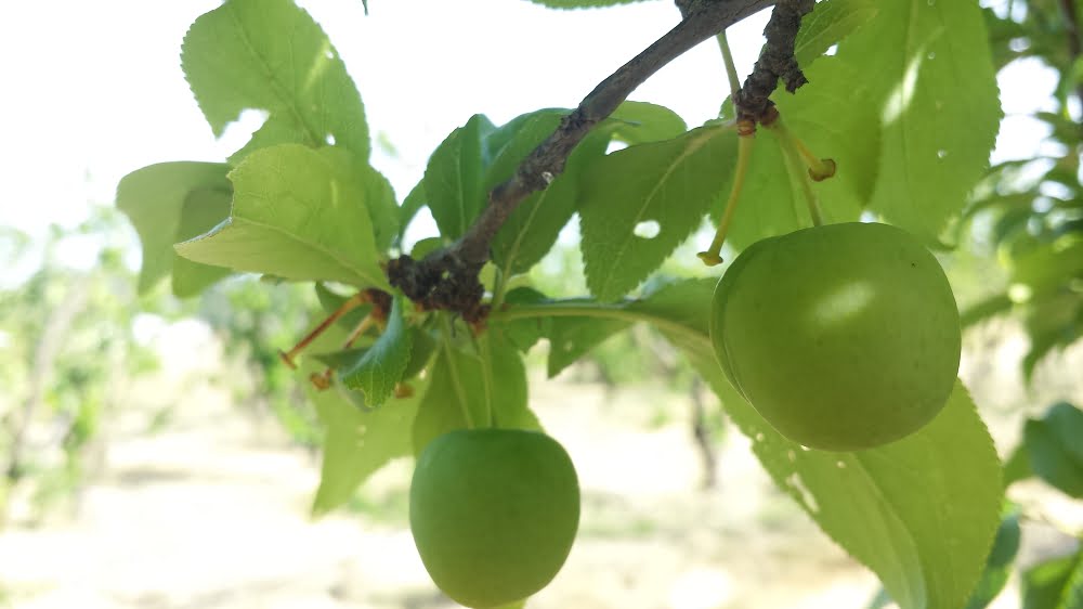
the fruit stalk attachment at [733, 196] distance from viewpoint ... 134 millimetres
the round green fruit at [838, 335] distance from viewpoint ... 110 millimetres
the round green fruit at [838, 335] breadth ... 29 millimetres
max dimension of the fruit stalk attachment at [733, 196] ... 20 millimetres
